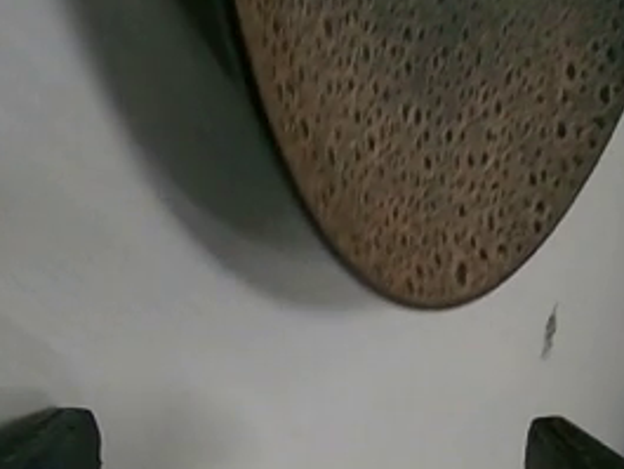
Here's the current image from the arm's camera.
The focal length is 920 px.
[INFO] extra camera distance point 528,253 compared to point 88,448: 10.4 cm
[INFO] distance from camera to point 434,163: 21.8 cm
[INFO] point 422,291 range from camera: 20.1 cm
[INFO] camera range to point 71,34: 13.5 cm
[INFO] point 215,415 vs point 603,107 nearer: point 215,415
[INFO] distance from point 603,107 to point 88,448: 20.0 cm
